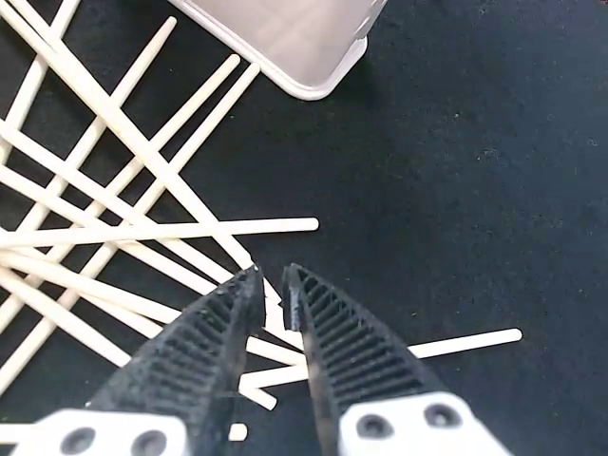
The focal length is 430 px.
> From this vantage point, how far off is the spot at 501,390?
~20.3 centimeters
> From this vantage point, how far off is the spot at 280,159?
~21.2 centimeters
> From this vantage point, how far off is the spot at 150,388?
~8.8 centimeters
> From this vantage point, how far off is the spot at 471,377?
~20.1 centimeters
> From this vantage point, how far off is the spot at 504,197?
~24.3 centimeters
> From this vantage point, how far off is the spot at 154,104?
~20.4 centimeters
